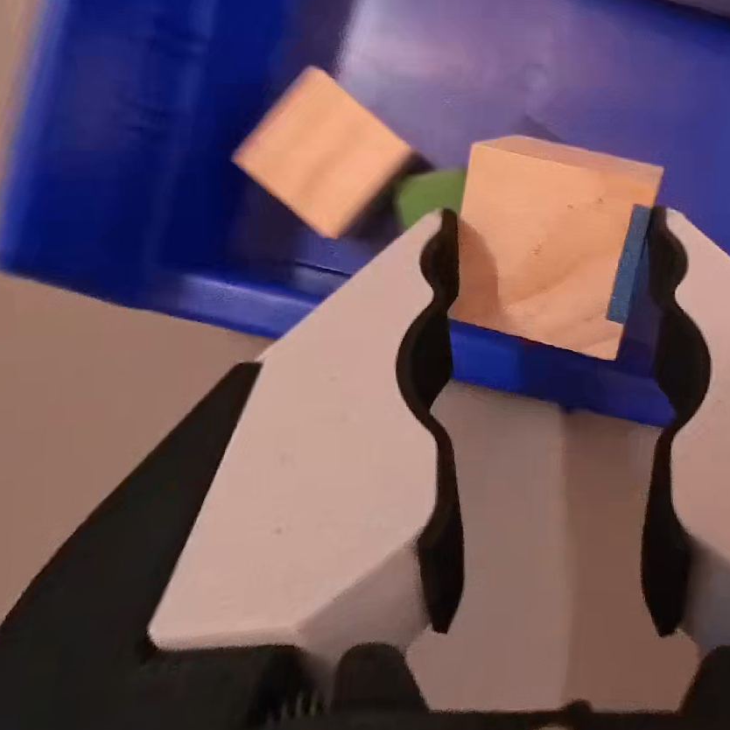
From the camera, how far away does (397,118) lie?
0.256m

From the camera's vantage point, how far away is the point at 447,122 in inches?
9.94

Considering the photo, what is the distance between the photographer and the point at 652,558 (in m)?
0.086

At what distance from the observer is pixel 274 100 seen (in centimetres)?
26.4

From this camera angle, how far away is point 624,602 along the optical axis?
274 mm

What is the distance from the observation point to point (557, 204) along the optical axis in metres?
0.137

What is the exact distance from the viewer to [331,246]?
27.2 cm

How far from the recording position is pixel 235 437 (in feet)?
0.293
